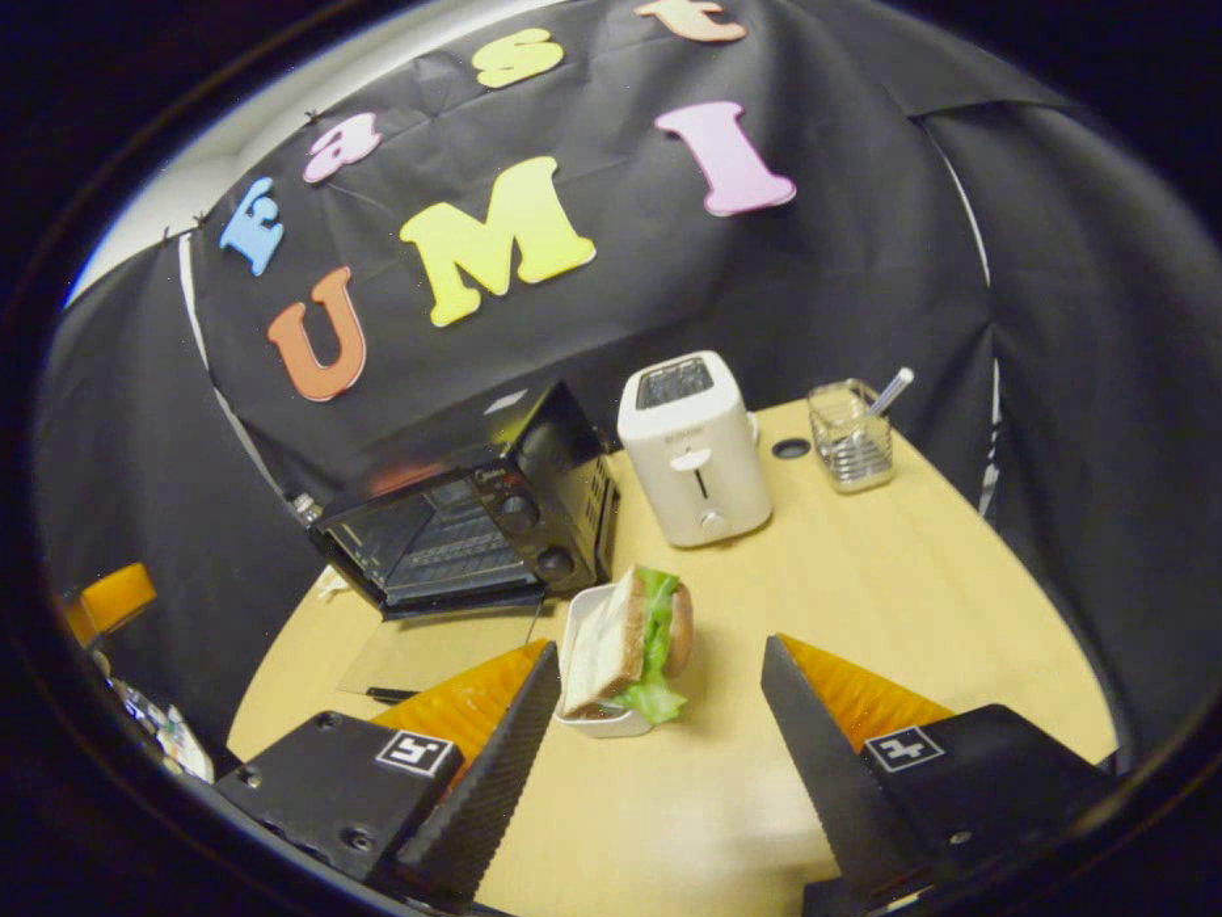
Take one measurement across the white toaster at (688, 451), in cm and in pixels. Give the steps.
Physical span ≈ 11.5 cm
Edges: (636, 470), (751, 430)
Span in the image = √((751 - 636)² + (470 - 430)²) = 122 px
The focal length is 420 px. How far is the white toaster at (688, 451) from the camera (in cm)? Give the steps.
Depth = focal length × physical span / span in the image = 420 × 11.5 / 122 = 39.6 cm
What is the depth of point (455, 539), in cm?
53.5
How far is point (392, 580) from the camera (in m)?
0.481
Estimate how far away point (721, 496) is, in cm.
40.0
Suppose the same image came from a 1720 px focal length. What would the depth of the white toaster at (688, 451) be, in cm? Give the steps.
Depth = focal length × physical span / span in the image = 1720 × 11.5 / 122 = 162.1 cm
